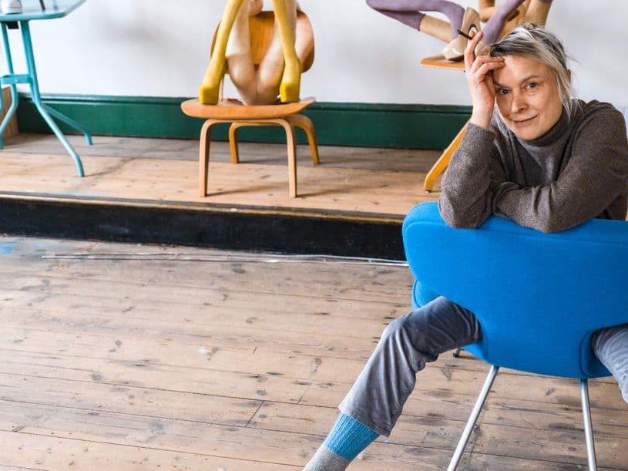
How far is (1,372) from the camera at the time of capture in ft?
9.20

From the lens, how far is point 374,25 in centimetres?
440

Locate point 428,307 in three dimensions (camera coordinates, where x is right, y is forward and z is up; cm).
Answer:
(25, 193, -16)

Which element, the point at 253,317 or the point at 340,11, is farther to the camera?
the point at 340,11

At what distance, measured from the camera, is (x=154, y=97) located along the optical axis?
488 cm

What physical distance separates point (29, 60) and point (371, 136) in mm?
1721

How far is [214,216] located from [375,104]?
49.0 inches

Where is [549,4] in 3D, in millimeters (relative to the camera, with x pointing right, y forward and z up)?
(930, 3432, 913)

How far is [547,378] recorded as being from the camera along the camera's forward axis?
102 inches

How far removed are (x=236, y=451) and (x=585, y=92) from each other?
2.72m

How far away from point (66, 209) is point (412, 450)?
219 cm

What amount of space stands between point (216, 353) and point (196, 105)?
125cm

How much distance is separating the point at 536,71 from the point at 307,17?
2.54 metres

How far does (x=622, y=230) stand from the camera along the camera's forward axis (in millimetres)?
1601

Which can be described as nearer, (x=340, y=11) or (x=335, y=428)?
(x=335, y=428)

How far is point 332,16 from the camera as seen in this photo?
446 cm

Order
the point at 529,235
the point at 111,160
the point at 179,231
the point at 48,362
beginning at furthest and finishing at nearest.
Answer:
1. the point at 111,160
2. the point at 179,231
3. the point at 48,362
4. the point at 529,235

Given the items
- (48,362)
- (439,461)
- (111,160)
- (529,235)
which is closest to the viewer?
(529,235)

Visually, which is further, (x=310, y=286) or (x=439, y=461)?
(x=310, y=286)

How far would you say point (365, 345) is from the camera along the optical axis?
282 centimetres

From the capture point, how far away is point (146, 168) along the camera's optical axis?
431 centimetres

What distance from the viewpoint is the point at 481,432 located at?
7.64 feet

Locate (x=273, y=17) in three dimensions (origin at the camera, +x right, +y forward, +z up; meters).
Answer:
(-0.18, 4.06, 0.99)
